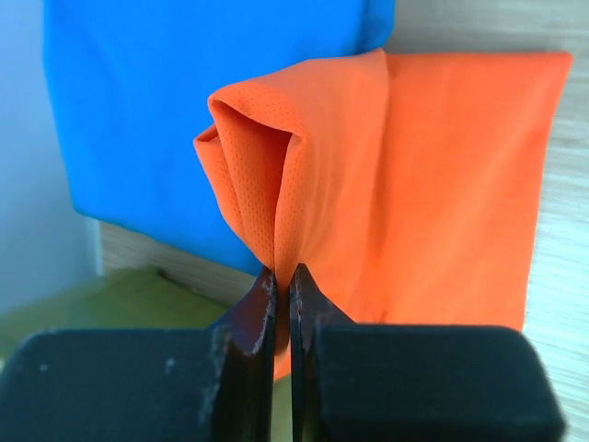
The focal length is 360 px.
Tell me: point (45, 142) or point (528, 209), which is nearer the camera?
Point (528, 209)
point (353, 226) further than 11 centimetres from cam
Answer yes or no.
Yes
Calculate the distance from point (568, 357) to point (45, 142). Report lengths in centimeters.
Approximately 48.8 centimetres
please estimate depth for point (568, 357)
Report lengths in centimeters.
Approximately 25.6 centimetres
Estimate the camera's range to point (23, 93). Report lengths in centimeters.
Approximately 33.3 centimetres
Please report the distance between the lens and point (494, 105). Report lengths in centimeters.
Approximately 21.2 centimetres
